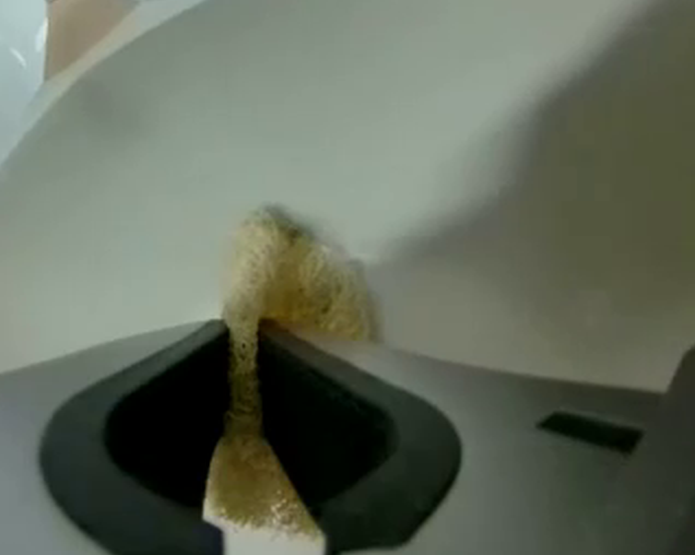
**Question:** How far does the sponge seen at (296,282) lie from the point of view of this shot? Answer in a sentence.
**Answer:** The distance between the lens and the sponge seen at (296,282) is 130 millimeters.

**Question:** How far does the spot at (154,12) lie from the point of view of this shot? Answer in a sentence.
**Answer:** The distance between the lens and the spot at (154,12) is 72 millimeters.

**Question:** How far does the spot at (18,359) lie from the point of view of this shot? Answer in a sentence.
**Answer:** The distance between the lens and the spot at (18,359) is 92 millimeters.

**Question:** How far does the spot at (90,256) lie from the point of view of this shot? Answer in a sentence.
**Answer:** The distance between the lens and the spot at (90,256) is 103 millimeters.

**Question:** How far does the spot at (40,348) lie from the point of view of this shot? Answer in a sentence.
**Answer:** The distance between the lens and the spot at (40,348) is 98 millimeters.

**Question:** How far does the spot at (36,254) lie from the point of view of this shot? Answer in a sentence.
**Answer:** The distance between the lens and the spot at (36,254) is 91 millimeters.

